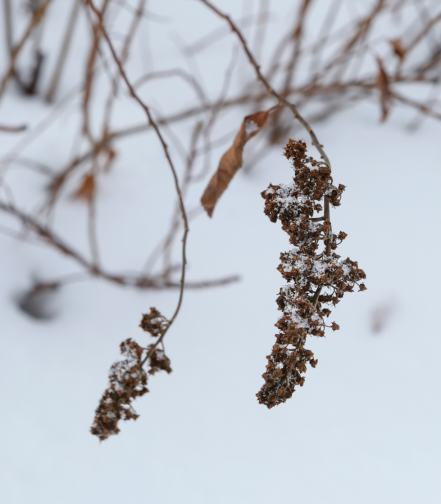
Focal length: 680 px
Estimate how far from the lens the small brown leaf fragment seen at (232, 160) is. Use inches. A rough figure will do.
Approximately 11 in.
